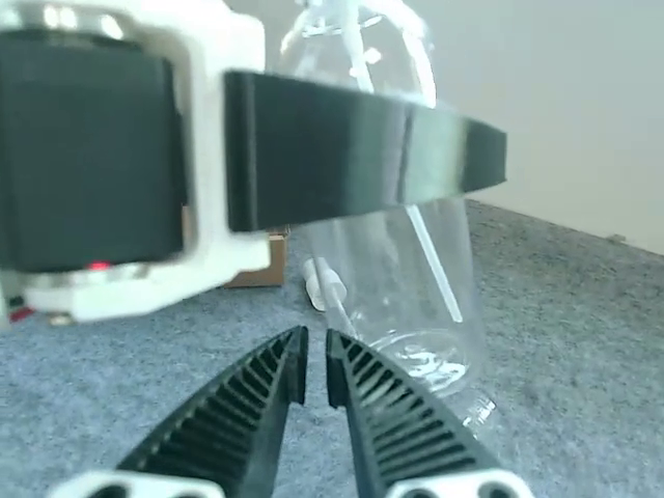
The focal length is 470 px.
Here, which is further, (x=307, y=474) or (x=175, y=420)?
(x=307, y=474)

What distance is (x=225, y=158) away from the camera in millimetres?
62

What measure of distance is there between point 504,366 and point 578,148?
22.1 cm

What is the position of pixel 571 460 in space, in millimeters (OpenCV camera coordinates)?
(113, 105, 234)

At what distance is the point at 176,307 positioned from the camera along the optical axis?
0.301m

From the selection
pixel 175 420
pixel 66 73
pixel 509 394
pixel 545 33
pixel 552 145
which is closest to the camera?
pixel 66 73

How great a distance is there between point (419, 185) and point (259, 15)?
1.570ft

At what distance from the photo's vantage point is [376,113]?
67mm

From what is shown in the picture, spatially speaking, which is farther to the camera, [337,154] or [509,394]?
[509,394]

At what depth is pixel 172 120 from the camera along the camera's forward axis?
0.197 feet

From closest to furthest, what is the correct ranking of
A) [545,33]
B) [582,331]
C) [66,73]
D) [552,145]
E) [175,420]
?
[66,73] → [175,420] → [582,331] → [545,33] → [552,145]

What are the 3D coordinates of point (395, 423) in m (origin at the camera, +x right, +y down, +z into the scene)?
(0.010, 0.032, 0.087)

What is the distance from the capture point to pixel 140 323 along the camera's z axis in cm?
28.7

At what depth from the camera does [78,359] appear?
10.25 inches

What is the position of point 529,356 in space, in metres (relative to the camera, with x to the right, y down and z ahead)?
(0.115, 0.066, 0.291)

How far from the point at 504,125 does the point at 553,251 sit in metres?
0.120

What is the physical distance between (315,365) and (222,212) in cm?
21.8

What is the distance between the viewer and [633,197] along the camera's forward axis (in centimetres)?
39.6

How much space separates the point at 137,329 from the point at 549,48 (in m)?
0.368

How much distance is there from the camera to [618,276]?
36.9cm

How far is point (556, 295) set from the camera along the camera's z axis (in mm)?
344

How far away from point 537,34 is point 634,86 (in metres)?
0.084

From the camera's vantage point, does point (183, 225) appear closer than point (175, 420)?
Yes
